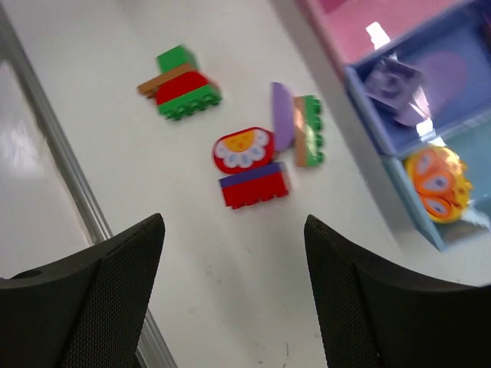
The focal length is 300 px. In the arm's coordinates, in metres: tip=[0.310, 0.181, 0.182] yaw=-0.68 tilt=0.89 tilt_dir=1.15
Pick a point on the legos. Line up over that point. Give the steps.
Legos: at (244, 149)
Where the gripper would land: (289, 198)
Gap right in the picture ≈ -0.038 m
Gap up in the picture ≈ 0.047 m
Picture right, in the arm's axes = (cos(yaw), sin(yaw)) = (cos(-0.68), sin(-0.68)) = (0.778, -0.629)
Picture up, in the arm's axes = (-sin(yaw), cos(yaw)) = (0.629, 0.778)
Move = gap right × picture right + gap up × picture up = -0.038 × (0.778, -0.629) + 0.047 × (0.629, 0.778) = (0.000, 0.060) m
Goal = tip + move = (0.310, 0.181) + (0.000, 0.060) = (0.310, 0.241) m
Length of the move = √(0.000² + 0.060²) = 0.060 m
Lined up before moving (within 0.02 m)? 0.060 ≥ 0.02, so no
